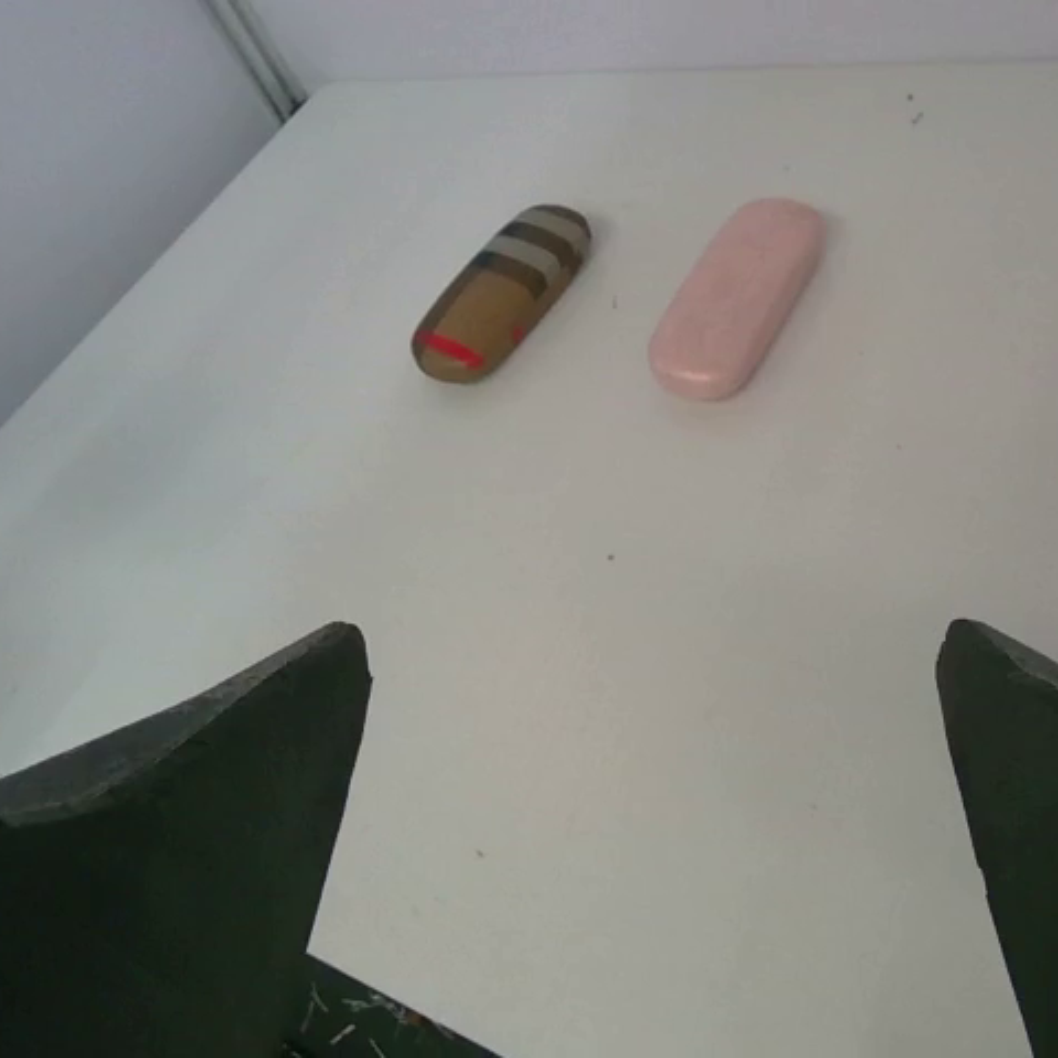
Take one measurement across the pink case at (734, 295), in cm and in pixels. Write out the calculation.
True size: about 6.3 cm
Opposite edges: (693, 271), (781, 323)
Apparent size = sqrt((781 - 693)^2 + (323 - 271)^2) = 102 px
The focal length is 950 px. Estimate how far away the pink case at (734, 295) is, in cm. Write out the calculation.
Distance = focal length * true size / apparent size = 950 * 6.3 / 102 = 58.7 cm
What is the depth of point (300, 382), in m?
0.678
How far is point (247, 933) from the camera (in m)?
0.104
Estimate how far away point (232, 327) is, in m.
0.747
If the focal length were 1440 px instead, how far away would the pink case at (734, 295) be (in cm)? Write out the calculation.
Distance = focal length * true size / apparent size = 1440 * 6.3 / 102 = 88.9 cm
